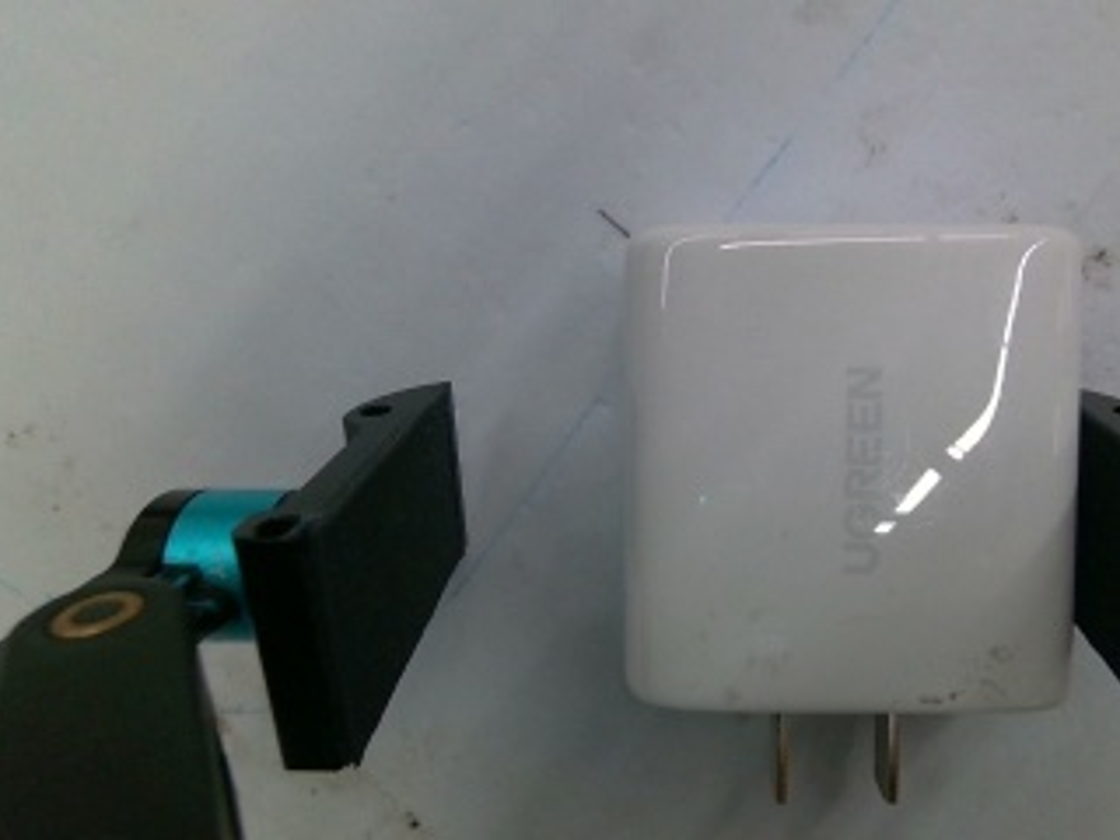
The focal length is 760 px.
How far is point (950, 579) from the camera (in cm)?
7.6
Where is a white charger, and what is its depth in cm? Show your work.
Position in the image: (855, 355)
Endpoints: (854, 229), (854, 712)
Span in pixels = 712 − 229 = 483 px
Actual span ≈ 4.9 cm
Distance from the camera = focal length × actual span / span in pixels = 760 × 4.9 / 483 = 7.7 cm
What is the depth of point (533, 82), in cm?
10.1
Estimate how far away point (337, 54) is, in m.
0.10
